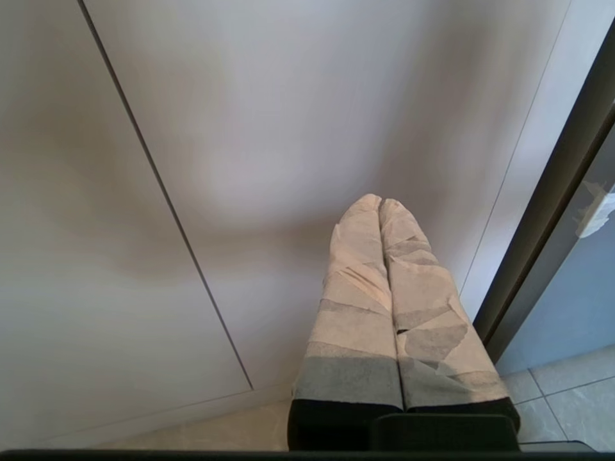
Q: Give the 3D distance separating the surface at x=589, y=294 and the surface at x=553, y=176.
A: Approx. 29.8 centimeters.
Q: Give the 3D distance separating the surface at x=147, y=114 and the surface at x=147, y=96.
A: Approx. 1.9 centimeters.
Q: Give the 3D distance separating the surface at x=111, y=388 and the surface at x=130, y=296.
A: Approx. 29.6 centimeters.
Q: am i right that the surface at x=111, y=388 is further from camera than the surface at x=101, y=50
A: Yes.
